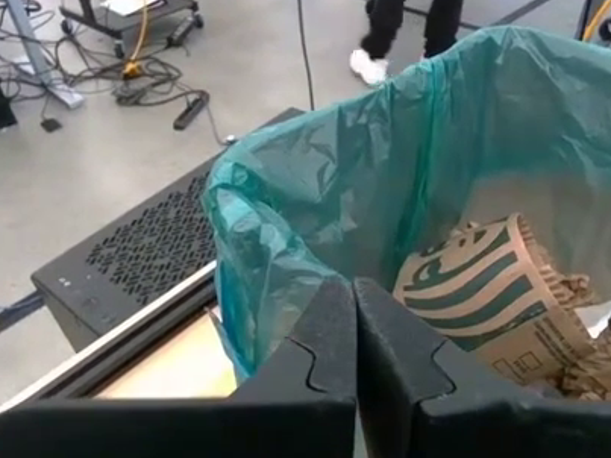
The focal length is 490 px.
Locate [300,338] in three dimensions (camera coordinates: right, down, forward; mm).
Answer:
(-1, 17, 74)

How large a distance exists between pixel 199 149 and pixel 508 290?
6.051 ft

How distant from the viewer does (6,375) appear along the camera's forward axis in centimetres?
122.9

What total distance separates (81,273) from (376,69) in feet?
6.409

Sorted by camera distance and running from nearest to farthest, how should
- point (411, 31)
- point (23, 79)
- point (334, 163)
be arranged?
point (334, 163)
point (23, 79)
point (411, 31)

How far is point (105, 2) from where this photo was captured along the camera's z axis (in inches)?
106.50

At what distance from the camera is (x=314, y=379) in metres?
0.063

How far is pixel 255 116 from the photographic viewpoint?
7.014 ft

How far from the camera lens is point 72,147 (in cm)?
198.4

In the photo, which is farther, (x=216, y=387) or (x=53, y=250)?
(x=53, y=250)

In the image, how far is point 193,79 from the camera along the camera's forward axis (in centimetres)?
238.4

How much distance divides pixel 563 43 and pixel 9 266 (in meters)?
1.650

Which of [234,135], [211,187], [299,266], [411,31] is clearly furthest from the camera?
[411,31]

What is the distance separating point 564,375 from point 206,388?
0.801 feet

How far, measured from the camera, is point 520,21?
2.800m

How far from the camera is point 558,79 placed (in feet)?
0.778

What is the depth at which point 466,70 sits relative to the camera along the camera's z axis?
237 millimetres

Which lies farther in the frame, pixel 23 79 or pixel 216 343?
pixel 23 79

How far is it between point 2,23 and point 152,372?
250.2cm

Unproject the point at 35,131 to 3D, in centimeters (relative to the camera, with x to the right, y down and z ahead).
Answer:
(-114.9, -41.6, 207.8)

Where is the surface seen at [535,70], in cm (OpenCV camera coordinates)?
(11.4, -7.8, 23.9)

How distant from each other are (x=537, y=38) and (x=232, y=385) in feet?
0.974
